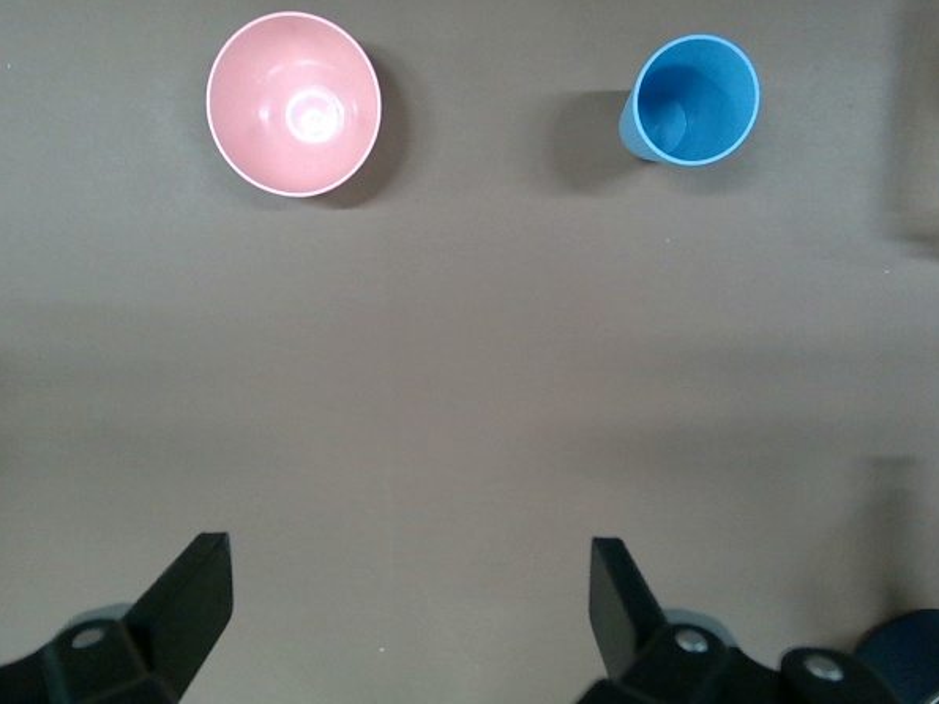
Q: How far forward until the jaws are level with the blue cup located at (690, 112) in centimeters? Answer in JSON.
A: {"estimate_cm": 34.7}
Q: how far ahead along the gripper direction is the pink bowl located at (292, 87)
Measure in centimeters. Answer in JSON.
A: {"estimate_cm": 36.5}
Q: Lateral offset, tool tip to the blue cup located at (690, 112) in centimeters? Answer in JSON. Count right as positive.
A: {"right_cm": 20.2}
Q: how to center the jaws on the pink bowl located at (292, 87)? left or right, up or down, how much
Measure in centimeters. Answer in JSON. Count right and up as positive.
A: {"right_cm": -12.1, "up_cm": 21.7}
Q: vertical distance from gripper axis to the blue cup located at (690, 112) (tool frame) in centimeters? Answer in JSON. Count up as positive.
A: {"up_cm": 19.3}
